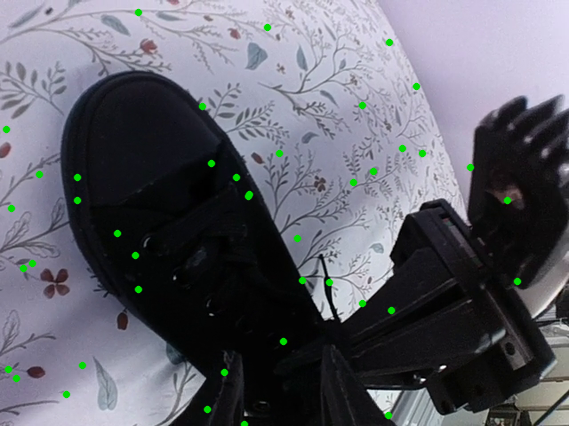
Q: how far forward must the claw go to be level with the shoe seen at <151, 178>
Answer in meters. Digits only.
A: 0.033
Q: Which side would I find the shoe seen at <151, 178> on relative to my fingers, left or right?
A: left
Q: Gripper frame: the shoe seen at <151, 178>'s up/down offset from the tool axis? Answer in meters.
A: up: 0.054
